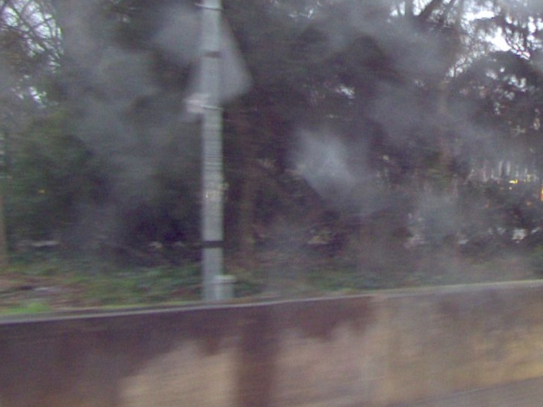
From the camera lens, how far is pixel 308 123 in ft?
27.3

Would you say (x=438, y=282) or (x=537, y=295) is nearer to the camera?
(x=537, y=295)

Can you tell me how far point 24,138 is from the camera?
39.7 feet

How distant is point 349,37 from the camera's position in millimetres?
8084

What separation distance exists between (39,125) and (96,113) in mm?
1539

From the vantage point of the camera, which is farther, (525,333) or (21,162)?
(21,162)

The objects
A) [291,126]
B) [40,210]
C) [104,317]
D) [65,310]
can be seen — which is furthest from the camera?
[40,210]

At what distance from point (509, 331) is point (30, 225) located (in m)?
8.78

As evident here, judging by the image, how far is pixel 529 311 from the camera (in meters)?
6.33

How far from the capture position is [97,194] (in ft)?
42.3

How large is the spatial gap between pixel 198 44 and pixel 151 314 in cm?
322

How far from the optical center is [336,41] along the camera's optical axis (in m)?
8.05

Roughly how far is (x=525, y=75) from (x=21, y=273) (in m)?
13.5

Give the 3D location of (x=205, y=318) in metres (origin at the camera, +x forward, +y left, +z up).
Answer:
(7.96, 0.63, -1.10)

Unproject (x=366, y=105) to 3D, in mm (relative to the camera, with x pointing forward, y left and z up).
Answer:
(9303, -1131, 1112)

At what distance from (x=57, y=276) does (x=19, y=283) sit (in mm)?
450

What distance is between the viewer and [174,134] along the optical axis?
8.74 meters

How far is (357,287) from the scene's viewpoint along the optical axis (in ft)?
24.8

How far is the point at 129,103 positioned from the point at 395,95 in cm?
322

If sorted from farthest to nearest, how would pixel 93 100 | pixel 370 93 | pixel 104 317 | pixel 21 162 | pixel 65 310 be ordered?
pixel 21 162
pixel 93 100
pixel 370 93
pixel 65 310
pixel 104 317

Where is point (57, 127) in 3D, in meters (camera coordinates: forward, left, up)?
(13.44, 3.45, 1.18)

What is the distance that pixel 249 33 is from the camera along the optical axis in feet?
24.6

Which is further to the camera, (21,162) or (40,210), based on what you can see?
(40,210)
